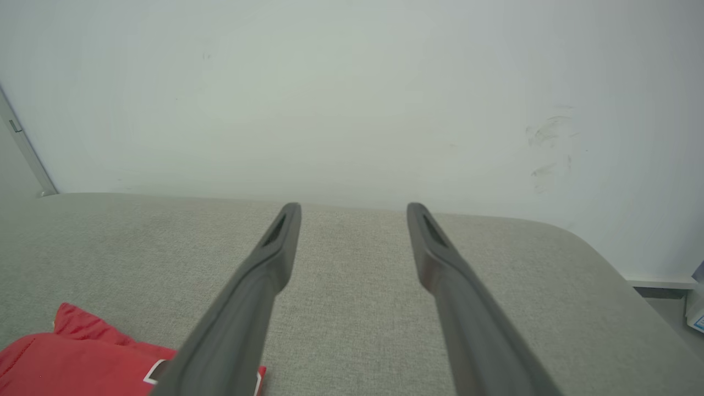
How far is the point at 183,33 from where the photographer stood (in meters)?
0.553

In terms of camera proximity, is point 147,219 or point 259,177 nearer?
point 147,219

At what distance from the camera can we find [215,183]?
716 millimetres

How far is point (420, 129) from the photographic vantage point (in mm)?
584

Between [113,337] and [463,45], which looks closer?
[113,337]

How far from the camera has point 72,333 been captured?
0.227 m

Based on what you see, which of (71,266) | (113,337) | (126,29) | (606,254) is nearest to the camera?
(113,337)

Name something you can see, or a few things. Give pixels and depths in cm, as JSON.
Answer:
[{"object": "garment", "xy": [71, 360], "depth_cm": 19.0}]

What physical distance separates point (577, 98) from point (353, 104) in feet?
1.475

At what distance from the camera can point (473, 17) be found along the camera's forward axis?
47.8cm

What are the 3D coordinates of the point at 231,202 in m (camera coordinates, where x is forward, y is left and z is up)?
(0.519, 0.231, -0.012)

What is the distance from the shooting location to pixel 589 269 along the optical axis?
0.354 metres

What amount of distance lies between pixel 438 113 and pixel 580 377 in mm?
477

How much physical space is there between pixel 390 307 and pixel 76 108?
3.022 feet

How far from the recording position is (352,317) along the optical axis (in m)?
0.276

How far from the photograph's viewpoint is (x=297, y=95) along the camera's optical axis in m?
0.584

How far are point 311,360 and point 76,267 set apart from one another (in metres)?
0.342

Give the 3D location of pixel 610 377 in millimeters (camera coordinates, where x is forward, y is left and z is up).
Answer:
(226, -235, -164)
